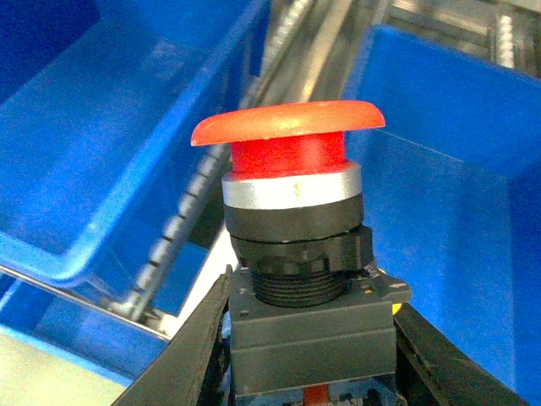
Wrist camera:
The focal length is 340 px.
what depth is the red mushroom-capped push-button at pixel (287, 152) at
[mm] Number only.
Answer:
67
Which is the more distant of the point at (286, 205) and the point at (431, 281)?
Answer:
point at (431, 281)
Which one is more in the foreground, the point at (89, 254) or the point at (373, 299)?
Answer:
point at (373, 299)
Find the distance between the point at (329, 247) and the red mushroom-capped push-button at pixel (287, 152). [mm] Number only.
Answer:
21
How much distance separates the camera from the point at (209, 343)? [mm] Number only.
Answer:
67
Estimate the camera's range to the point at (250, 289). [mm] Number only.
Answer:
80
